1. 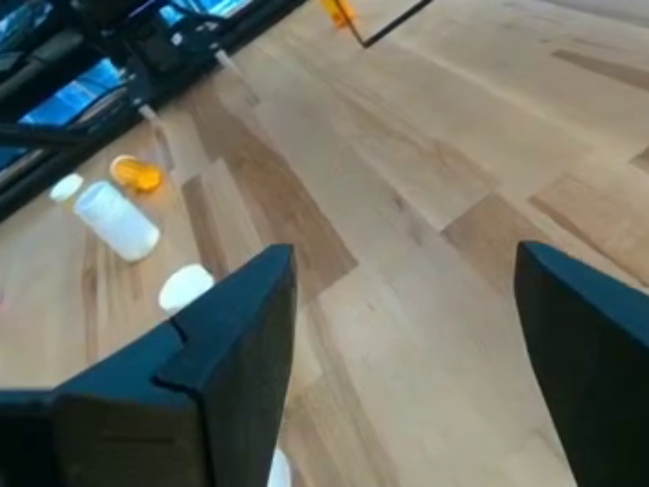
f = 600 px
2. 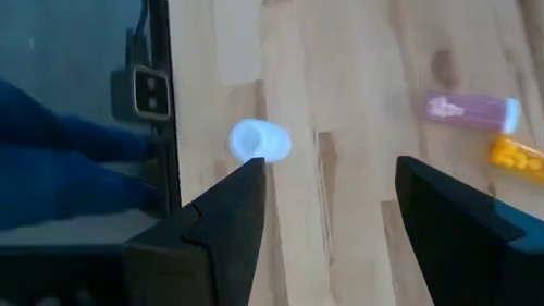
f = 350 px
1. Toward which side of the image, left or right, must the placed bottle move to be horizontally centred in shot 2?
Left.
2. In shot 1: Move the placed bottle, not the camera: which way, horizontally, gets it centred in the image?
Right.
